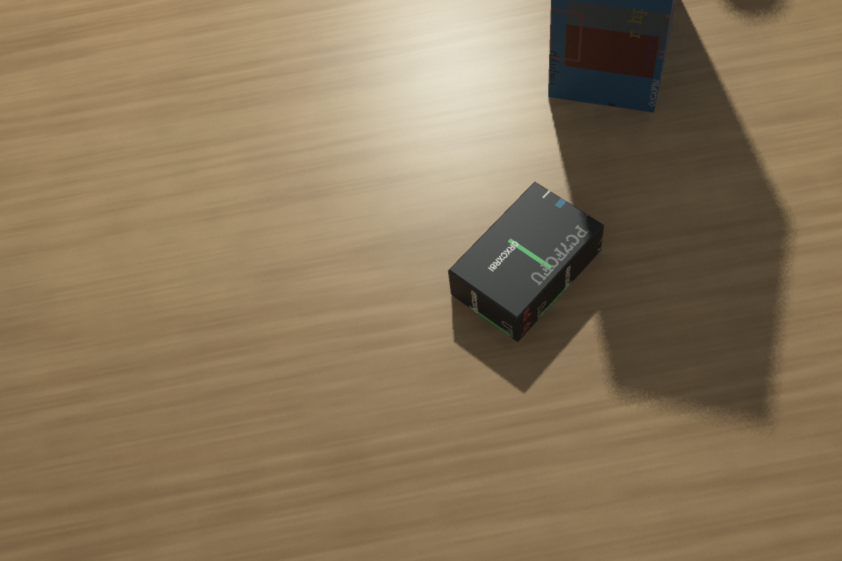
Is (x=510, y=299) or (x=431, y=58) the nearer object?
(x=510, y=299)

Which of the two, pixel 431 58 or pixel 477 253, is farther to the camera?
pixel 431 58

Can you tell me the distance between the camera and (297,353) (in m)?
0.531

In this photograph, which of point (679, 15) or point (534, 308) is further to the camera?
point (679, 15)

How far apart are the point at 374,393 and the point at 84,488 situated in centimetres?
15.2

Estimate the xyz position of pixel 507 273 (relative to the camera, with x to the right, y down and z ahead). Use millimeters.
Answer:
(44, -3, 514)

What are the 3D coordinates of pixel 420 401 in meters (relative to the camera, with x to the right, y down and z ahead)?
(0.000, 0.061, 0.511)

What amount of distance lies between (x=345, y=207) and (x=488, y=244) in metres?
0.098

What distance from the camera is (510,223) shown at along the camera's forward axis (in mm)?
529

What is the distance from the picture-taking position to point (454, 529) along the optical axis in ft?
1.561

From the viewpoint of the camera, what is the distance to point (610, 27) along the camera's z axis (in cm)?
54.3

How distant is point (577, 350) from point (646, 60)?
0.168 meters

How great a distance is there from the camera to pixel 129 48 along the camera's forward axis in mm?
658

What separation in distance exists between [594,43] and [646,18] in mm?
35

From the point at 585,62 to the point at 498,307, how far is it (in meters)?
0.161

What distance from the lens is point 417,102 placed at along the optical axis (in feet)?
2.008

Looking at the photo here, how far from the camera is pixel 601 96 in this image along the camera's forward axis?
1.941 ft

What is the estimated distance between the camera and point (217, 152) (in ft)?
1.988

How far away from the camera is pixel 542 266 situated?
0.514 m

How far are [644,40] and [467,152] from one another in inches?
4.61

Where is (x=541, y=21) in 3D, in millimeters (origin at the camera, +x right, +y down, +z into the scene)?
(76, -164, 638)
